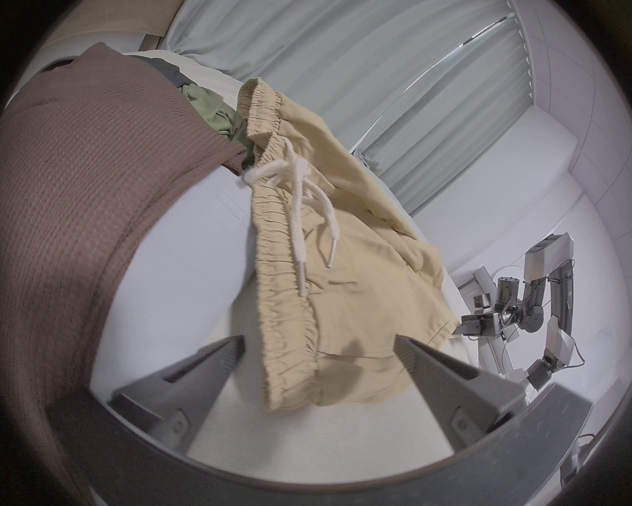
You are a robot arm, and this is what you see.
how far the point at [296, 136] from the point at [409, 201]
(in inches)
80.7 inches
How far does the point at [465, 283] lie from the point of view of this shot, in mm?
1810 millimeters
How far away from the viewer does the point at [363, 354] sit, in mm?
99 millimeters
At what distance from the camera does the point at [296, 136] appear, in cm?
14.2 centimeters
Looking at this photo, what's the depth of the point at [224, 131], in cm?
13.6 centimeters
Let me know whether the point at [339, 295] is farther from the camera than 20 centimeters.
no
